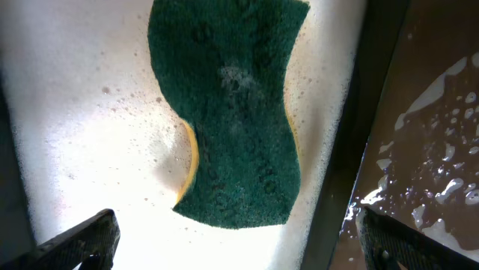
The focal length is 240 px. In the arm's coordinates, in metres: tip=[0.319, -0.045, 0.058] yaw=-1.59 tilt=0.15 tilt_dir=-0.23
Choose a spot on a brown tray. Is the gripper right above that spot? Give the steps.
Brown tray: pixel (441, 112)
Where the gripper would land: (236, 159)
Error right in the picture ~ 0.130 m
Error up in the picture ~ 0.030 m
Picture right, in the arm's axes = (cos(yaw), sin(yaw)) = (cos(-1.59), sin(-1.59)) = (-0.019, -1.000)
Picture up, in the arm's axes = (-sin(yaw), cos(yaw)) = (1.000, -0.019)
Move = error right * picture right + error up * picture up = 0.130 * (-0.019, -1.000) + 0.030 * (1.000, -0.019) = (0.028, -0.131) m
Goal = tip + move = (0.319, -0.045) + (0.028, -0.131) = (0.347, -0.176) m
Distance to move = sqrt(0.028**2 + (-0.131)**2) = 0.134 m
Lined up (within 0.02 m)? 0.134 >= 0.02, so no
